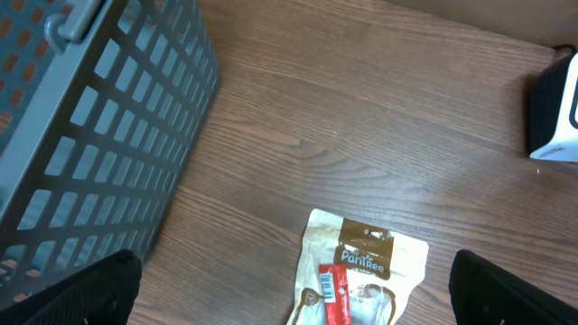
- the snack bag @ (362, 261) horizontal side vs hand: right
- in-plane offset from the gripper axis to the barcode (mm; positive means left and up): [-44, -210]
- the snack bag offset from the gripper tips along pointing direction (mm): 202
- the barcode depth along approach from fingertips (mm): 190
